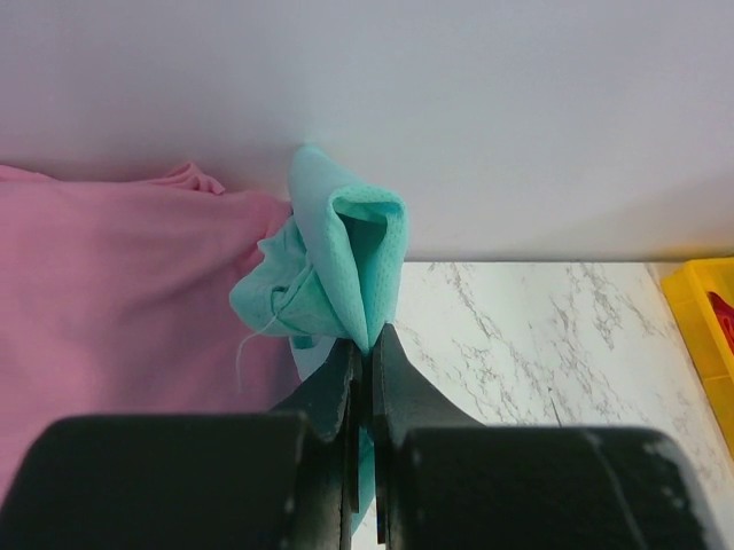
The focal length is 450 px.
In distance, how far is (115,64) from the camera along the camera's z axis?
0.669 ft

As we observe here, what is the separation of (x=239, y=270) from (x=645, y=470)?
11.87 inches

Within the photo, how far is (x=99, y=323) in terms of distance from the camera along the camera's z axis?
0.838 feet

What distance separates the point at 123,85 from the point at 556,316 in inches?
22.56

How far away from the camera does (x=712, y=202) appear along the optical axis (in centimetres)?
54.3

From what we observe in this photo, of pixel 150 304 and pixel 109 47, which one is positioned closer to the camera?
pixel 109 47

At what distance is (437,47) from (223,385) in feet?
0.77

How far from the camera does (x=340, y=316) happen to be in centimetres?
12.5

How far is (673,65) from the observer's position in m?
0.27

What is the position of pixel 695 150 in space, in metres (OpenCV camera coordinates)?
(0.288, -0.113, 0.397)

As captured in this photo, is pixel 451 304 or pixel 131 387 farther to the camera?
pixel 451 304

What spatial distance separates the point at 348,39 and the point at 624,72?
17.6 cm

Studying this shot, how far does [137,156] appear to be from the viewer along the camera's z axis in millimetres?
271

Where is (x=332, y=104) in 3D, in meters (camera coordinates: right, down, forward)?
(-0.023, -0.098, 0.256)

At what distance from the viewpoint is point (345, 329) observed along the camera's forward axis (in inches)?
5.02

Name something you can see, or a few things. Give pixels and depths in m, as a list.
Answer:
- teal t-shirt [344,258]: 0.120 m
- pink t-shirt [115,299]: 0.262 m

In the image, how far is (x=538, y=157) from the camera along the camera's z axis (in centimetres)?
35.7
